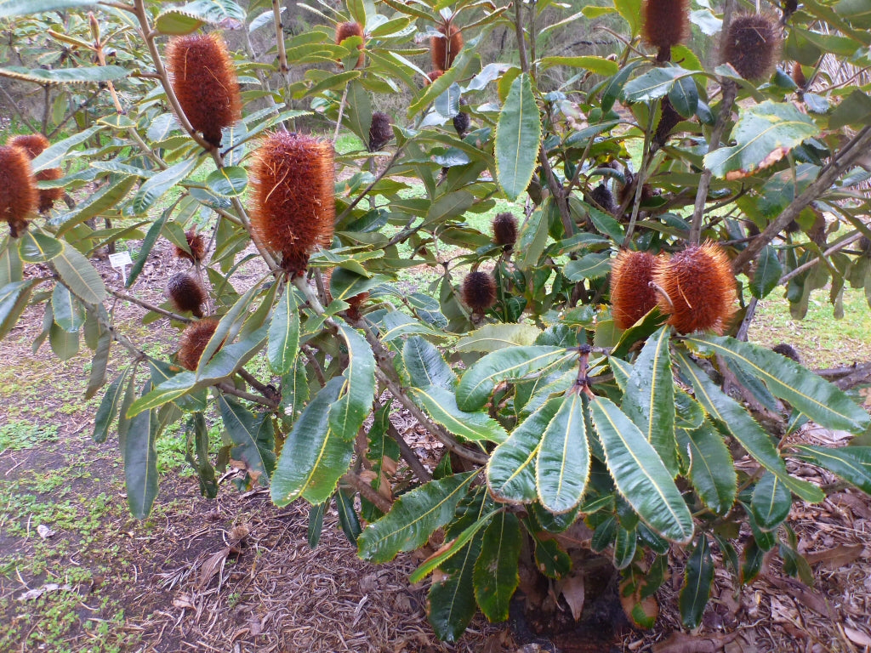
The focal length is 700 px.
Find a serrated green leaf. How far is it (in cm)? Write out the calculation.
Location: (654, 398)
Edge pixels: (649, 338), (672, 476)
Apparent size = sqrt((672 - 649)^2 + (476 - 338)^2) = 140 px
Physical size: about 12.2 cm
Depth = focal length * physical size / apparent size = 700 * 12.2 / 140 = 61.0 cm
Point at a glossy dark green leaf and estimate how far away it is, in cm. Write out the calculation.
Location: (640, 474)
Edge pixels: (594, 399), (684, 542)
Apparent size = sqrt((684 - 594)^2 + (542 - 399)^2) = 169 px
Physical size: about 13.3 cm
Depth = focal length * physical size / apparent size = 700 * 13.3 / 169 = 55.1 cm
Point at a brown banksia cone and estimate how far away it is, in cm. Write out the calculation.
Location: (293, 197)
Edge pixels: (293, 133), (294, 276)
Apparent size = sqrt((294 - 293)^2 + (276 - 133)^2) = 143 px
Physical size: about 14.5 cm
Depth = focal length * physical size / apparent size = 700 * 14.5 / 143 = 71.0 cm
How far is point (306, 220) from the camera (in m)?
0.713
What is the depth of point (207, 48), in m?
0.727
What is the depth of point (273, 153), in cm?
69.9
